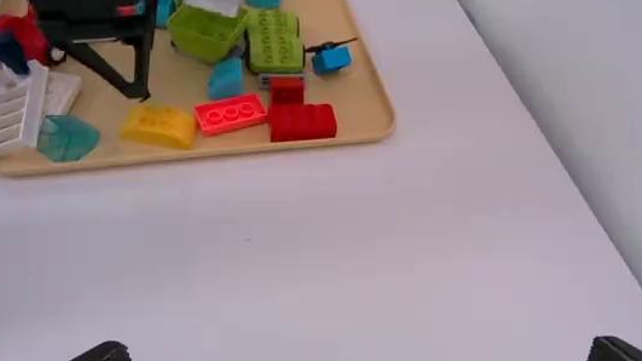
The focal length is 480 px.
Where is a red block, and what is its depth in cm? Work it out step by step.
Pixel: (302, 124)
Opposite edges: (270, 123), (335, 119)
Span in pixels = √((335 − 270)² + (123 − 119)²) = 65 px
Physical span ≈ 6.3 cm
Distance from the camera = focal length × physical span ÷ span in pixels = 480 × 6.3 ÷ 65 = 46.5 cm
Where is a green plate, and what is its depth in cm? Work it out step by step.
Pixel: (273, 41)
Opposite edges: (247, 40), (301, 40)
Span in pixels = 301 − 247 = 54 px
Physical span ≈ 5.8 cm
Distance from the camera = focal length × physical span ÷ span in pixels = 480 × 5.8 ÷ 54 = 51.6 cm
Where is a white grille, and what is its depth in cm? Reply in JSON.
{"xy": [15, 116], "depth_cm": 39.3}
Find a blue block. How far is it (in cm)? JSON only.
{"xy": [331, 58], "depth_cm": 50.2}
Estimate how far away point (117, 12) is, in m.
0.30
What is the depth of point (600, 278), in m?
0.45
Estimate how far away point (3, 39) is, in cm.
39.5
